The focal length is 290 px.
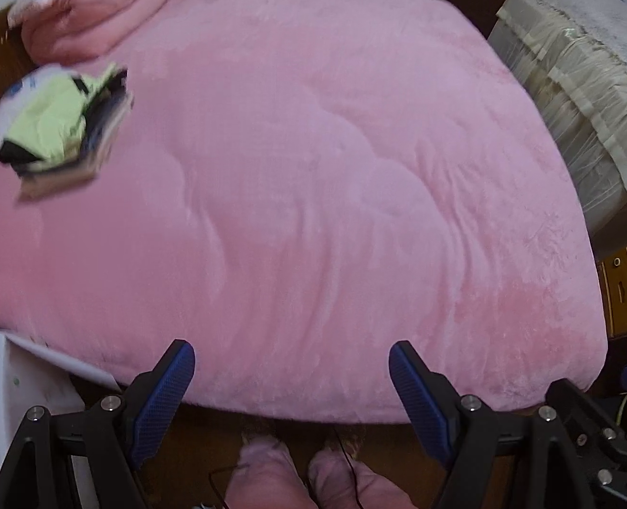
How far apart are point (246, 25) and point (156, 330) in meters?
1.06

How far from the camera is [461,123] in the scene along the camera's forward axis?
2.159ft

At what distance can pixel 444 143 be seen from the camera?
617 mm

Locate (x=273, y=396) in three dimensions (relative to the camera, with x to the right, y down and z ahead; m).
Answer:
(-0.060, 0.221, 0.417)

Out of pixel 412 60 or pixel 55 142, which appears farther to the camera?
pixel 412 60

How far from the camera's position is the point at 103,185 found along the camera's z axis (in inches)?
20.44

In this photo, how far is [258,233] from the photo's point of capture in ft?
1.63

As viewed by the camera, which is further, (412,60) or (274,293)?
(412,60)

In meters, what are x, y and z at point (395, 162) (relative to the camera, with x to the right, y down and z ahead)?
(0.175, -0.195, 0.584)

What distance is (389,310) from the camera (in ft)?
1.52

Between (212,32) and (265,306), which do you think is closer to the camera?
(265,306)

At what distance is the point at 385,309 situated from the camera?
0.46 meters

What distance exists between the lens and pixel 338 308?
460 millimetres

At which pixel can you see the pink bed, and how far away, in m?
[300, 188], 0.538 m

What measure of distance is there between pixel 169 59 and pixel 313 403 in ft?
3.45

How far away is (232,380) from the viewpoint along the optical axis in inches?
16.33

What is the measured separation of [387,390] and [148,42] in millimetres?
1367

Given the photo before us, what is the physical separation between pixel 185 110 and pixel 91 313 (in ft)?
1.70
